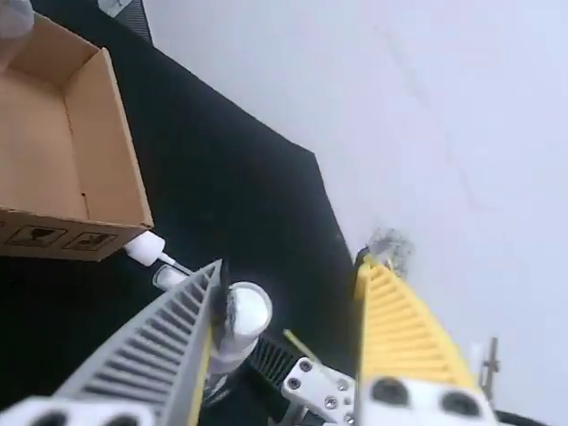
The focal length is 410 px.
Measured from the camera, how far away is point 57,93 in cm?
32.2

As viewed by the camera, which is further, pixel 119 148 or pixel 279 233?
pixel 279 233

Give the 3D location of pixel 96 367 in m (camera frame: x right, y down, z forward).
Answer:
(-0.037, 0.031, 0.082)

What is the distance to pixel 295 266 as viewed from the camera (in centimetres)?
53.3

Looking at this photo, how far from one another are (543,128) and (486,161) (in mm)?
97

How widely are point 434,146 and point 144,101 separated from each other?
1.718 ft

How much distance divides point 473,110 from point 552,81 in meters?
0.120

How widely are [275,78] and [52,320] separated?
76.6 centimetres

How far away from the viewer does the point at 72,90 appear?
12.72 inches

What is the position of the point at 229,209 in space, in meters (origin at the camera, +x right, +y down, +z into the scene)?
(-0.062, -0.004, 0.464)

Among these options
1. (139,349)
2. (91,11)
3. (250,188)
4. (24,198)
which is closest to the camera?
(139,349)

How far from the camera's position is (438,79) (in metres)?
0.748

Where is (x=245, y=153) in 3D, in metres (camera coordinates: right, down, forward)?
(-0.055, -0.083, 0.574)

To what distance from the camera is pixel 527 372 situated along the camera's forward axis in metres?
0.670

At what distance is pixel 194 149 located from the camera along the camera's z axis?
0.465 m

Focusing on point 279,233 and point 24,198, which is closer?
point 24,198

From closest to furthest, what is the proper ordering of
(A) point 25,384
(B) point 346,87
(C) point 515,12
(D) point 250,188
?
(A) point 25,384 < (D) point 250,188 < (C) point 515,12 < (B) point 346,87

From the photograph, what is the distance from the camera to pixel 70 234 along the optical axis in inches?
9.06

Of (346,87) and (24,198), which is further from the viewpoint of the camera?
(346,87)

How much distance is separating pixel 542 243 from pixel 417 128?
0.279 meters

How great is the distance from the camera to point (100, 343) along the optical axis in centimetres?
25.8

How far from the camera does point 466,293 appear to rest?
0.713 metres

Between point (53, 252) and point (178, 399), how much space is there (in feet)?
0.652
